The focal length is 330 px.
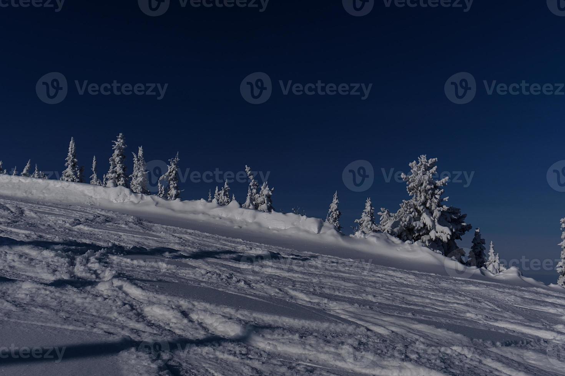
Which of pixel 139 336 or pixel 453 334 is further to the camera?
pixel 453 334

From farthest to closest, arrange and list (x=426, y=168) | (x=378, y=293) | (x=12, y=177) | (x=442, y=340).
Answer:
(x=426, y=168), (x=12, y=177), (x=378, y=293), (x=442, y=340)

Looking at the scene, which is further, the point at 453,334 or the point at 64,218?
the point at 64,218

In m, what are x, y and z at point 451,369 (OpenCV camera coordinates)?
(1.67, 1.80, 3.30)

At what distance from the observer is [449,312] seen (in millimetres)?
5461

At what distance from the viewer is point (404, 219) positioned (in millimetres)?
21453

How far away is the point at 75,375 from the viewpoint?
258 cm

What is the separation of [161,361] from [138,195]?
42.2 ft

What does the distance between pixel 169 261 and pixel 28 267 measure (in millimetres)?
2133

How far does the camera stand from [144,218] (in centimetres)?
1177

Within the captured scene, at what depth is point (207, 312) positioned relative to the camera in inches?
156

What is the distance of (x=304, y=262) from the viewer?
26.9 ft

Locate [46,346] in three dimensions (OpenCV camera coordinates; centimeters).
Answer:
(-203, 137, 288)

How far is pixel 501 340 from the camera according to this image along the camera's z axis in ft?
14.1

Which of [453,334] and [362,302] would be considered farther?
[362,302]

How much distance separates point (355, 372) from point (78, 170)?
54478mm

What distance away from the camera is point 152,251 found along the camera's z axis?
7008mm

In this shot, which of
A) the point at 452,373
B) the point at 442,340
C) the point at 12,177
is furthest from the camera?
the point at 12,177

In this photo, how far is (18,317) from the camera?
3270 mm

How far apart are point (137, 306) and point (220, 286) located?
1459mm

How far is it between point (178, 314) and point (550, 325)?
19.2 feet

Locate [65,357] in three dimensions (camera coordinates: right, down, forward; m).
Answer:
(-1.81, 1.42, 2.78)

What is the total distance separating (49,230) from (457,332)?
8.29 metres
